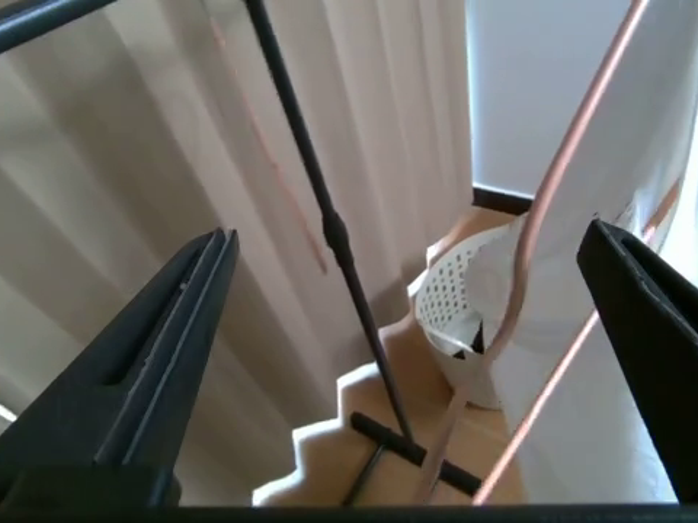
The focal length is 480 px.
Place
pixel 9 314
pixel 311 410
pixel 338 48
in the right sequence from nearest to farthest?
pixel 9 314
pixel 338 48
pixel 311 410

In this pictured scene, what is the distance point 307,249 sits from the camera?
103.7 centimetres

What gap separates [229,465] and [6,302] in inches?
24.48

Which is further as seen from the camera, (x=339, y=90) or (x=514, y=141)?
(x=514, y=141)

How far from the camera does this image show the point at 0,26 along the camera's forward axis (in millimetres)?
303

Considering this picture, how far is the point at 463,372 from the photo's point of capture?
1128 mm

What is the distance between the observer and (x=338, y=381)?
1.315 metres

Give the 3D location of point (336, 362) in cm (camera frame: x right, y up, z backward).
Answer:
(-3.2, -26.9, -127.4)

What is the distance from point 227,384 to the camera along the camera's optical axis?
0.983 metres

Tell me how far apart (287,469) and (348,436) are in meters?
0.182

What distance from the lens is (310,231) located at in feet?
3.345

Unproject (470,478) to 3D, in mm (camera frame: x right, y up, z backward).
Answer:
(293, -525, -1128)

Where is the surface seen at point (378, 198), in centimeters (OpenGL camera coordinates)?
(7.6, 15.9, -118.6)

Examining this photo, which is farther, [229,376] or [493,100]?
[493,100]

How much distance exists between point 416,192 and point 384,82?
1.143 feet

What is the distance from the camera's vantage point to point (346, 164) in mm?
1054

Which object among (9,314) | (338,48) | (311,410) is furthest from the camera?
(311,410)

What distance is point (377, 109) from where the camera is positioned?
1.068 meters

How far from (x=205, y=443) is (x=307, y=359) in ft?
0.976

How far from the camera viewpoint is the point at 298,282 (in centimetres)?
105.2

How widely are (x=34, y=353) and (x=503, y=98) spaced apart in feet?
4.482

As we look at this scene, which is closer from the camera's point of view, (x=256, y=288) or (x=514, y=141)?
(x=256, y=288)

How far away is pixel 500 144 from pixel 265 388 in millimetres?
1093
